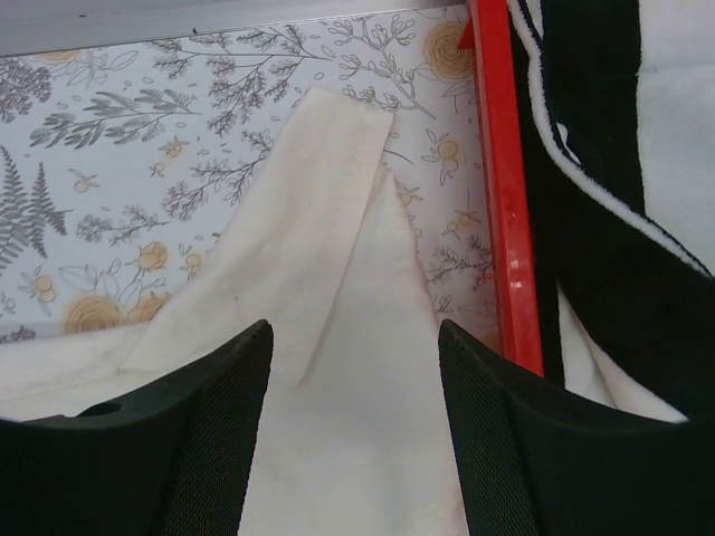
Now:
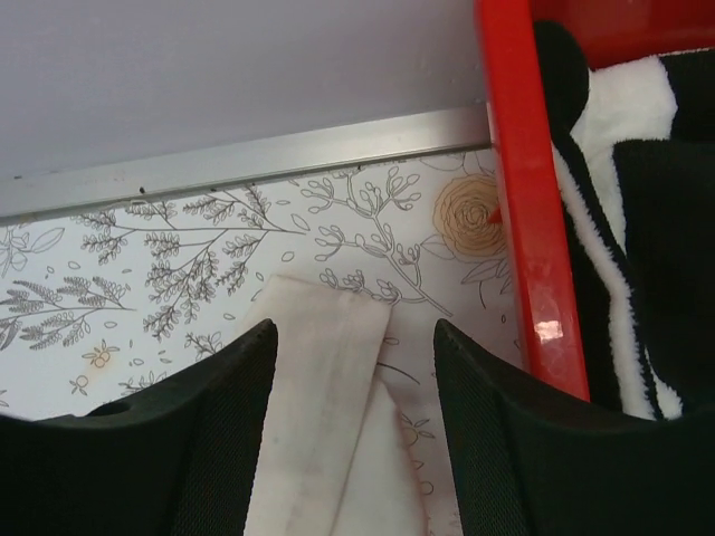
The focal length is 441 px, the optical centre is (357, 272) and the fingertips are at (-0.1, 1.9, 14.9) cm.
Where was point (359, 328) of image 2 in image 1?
[371, 128]
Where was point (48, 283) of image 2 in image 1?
[126, 93]
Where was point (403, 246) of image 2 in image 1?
[402, 70]
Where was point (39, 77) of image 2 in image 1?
out of view
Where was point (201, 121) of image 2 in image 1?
out of view
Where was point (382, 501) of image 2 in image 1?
[387, 243]
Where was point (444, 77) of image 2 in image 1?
out of view
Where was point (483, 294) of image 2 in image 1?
[456, 104]
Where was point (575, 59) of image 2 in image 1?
out of view
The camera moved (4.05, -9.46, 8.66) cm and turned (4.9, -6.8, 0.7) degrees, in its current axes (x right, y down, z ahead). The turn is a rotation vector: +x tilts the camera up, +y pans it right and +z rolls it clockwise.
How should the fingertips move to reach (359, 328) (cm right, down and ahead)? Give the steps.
Match in image 1: (371, 128)
Lens distortion: small
With the camera's turn undone = (371, 128) rotated by (-4.9, 6.8, -0.7) degrees = (421, 167)
Shift in y = 167 - 328 = -161 px
Pixels from centre = 167 - 272 = -105 px
Depth = (focal length * move down - pixels from centre * move ahead) / shift = (441 * (-9.46) - (-105) * 8.66) / (-161) = (-4171.86 - (-909.3)) / (-161) = -3262.56 / (-161) = 20.3 cm
Right of the camera = (x - centre x) * depth / focal length = (359 - 357) * 20.3 / 441 = 0.1 cm
Down from the camera = (y - centre y) * depth / focal length = (328 - 272) * 20.3 / 441 = 2.6 cm
From the fingertips = (right, down, depth) - fingertips = (0.1, 2.6, 20.3) - (-0.1, 1.9, 14.9) = (0.2, 0.7, 5.4) cm
Would closing now pinch that exact spot? no
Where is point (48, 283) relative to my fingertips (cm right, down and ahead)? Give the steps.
Match in image 1: (126, 93)
Lens distortion: small
With the camera's turn undone = (126, 93) rotated by (-4.9, 6.8, -0.7) degrees = (193, 146)
Shift in x = 193 - 48 = 145 px
Pixels from centre = 193 - 357 = -164 px
Depth = (focal length * move right - pixels from centre * move ahead) / shift = (441 * 4.05 - (-164) * 8.66) / 145 = (1786.05 - (-1420.24)) / 145 = 3206.29 / 145 = 22.1 cm
Right of the camera ~ -15.7 cm
Down from the camera ~ 0.5 cm
From the fingertips = (right, down, depth) - fingertips = (-15.7, 0.5, 22.1) - (-0.1, 1.9, 14.9) = (-15.6, -1.4, 7.2) cm
Would closing now pinch that exact spot? no
